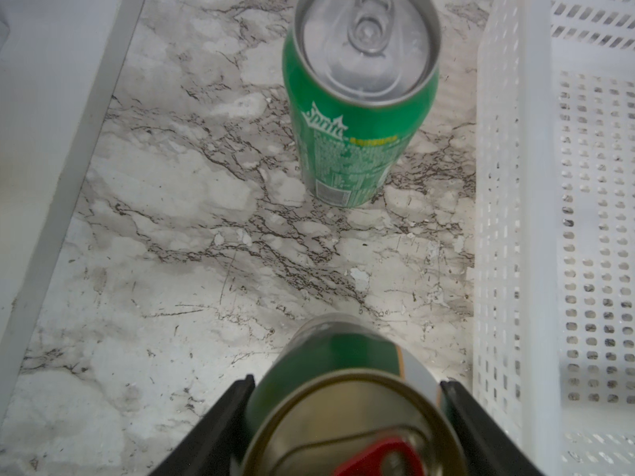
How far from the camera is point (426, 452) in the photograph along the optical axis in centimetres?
6.2

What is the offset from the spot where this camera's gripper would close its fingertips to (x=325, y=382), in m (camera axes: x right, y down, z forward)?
(-0.008, -0.018, -0.027)

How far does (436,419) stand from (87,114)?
259mm

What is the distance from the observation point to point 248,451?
0.213 ft

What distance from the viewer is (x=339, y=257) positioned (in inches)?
7.70

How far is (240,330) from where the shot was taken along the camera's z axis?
0.19 metres

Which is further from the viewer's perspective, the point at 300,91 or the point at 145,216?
the point at 145,216

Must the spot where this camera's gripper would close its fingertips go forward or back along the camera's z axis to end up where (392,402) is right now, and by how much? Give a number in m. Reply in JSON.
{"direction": "back", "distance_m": 0.029}

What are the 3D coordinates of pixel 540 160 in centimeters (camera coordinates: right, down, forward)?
(8.7, -2.8, 9.6)

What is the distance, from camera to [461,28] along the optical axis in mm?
222

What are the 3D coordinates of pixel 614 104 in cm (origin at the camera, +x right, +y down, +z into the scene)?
(26.2, -11.0, 21.0)

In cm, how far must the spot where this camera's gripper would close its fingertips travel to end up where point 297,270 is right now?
10.8

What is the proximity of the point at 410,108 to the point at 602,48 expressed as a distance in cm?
24.9

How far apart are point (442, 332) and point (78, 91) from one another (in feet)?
0.97

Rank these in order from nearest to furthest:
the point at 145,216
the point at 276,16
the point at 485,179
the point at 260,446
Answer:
the point at 260,446, the point at 485,179, the point at 145,216, the point at 276,16

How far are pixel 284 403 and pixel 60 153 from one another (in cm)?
22.2

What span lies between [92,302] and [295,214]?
0.474ft

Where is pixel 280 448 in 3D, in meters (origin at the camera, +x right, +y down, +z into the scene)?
(-0.008, 0.046, 0.063)

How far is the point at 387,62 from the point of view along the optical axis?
94mm

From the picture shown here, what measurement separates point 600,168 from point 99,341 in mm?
400

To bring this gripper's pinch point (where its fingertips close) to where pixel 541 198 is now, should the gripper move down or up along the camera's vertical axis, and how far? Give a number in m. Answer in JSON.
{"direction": "up", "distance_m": 0.066}

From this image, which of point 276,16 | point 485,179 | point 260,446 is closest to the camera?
point 260,446

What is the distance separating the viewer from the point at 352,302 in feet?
0.63

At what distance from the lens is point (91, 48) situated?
203mm

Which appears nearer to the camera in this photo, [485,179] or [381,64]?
[381,64]

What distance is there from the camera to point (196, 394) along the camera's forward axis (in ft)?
0.60
